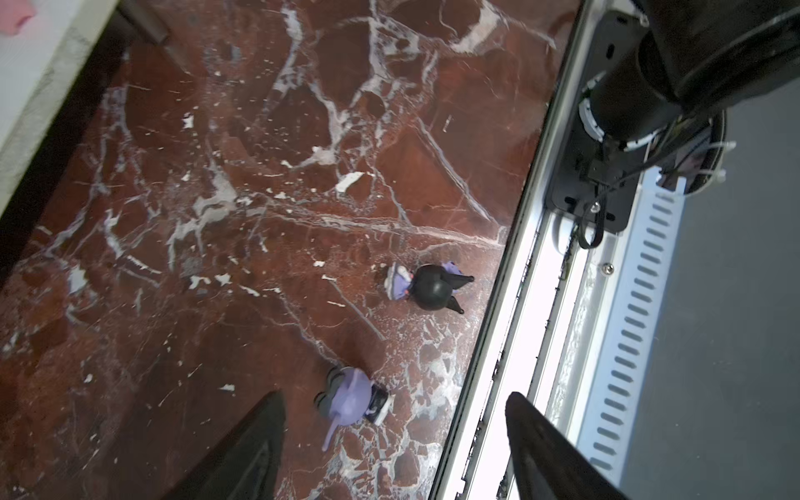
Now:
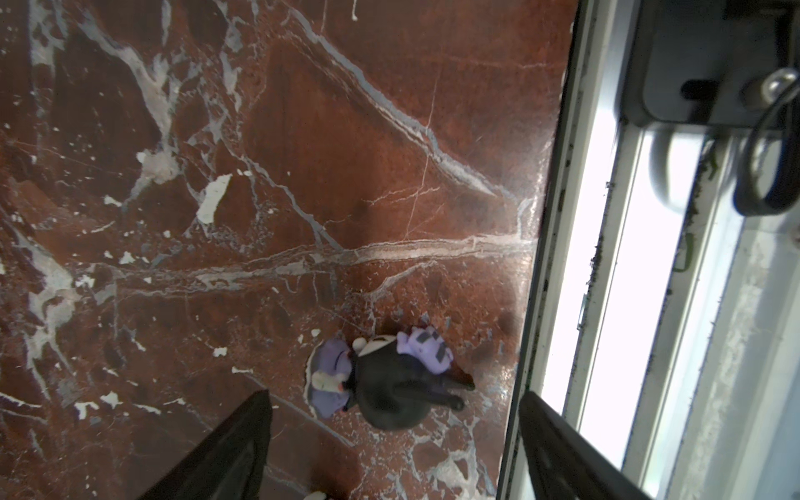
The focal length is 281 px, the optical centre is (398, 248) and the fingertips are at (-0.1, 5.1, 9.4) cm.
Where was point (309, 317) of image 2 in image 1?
[382, 255]
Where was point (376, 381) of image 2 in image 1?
[429, 279]
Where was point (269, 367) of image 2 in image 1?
[348, 280]
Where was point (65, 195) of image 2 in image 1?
[257, 152]
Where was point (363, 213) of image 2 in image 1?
[426, 211]
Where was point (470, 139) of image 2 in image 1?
[483, 194]
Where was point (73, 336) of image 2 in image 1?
[216, 231]
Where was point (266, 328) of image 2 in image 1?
[354, 256]
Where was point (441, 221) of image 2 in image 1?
[463, 225]
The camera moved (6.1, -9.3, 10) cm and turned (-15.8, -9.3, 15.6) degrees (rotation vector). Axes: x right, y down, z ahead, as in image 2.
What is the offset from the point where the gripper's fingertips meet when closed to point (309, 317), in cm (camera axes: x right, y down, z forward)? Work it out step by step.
Same point in image 1: (382, 255)
Lens distortion: small
Corrected for the turn = (382, 255) rotated by (15.8, 9.3, -15.6) degrees = (419, 175)
Shift in y = 175 - 317 = -142 px
Pixels from centre = 175 - 248 = -73 px
Depth = (focal length · move down - pixels from centre · move ahead) / shift = (281 · (-9.3) - (-73) · 10) / (-142) = (-2613.3 - (-730)) / (-142) = -1883.3 / (-142) = 13.3 cm
Right of the camera ≈ -4.2 cm
Down from the camera ≈ 3.0 cm
Offset = (right, down, depth) - fingertips = (-4.2, 3.0, 13.3) - (-0.1, 5.1, 9.4) = (-4.1, -2.1, 3.9) cm
If I closed now, would that point be between the fingertips? no
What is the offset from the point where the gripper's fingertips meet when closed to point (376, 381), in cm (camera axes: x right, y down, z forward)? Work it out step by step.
Same point in image 1: (429, 279)
Lens distortion: small
Corrected for the turn = (429, 279) rotated by (15.8, 9.3, -15.6) degrees = (474, 185)
Shift in y = 185 - 381 = -196 px
Pixels from centre = 185 - 248 = -63 px
Depth = (focal length · move down - pixels from centre · move ahead) / shift = (281 · (-9.3) - (-63) · 10) / (-196) = (-2613.3 - (-630)) / (-196) = -1983.3 / (-196) = 10.1 cm
Right of the camera ≈ -0.8 cm
Down from the camera ≈ 4.5 cm
Offset = (right, down, depth) - fingertips = (-0.8, 4.5, 10.1) - (-0.1, 5.1, 9.4) = (-0.7, -0.6, 0.7) cm
If I closed now, would that point be between the fingertips? maybe
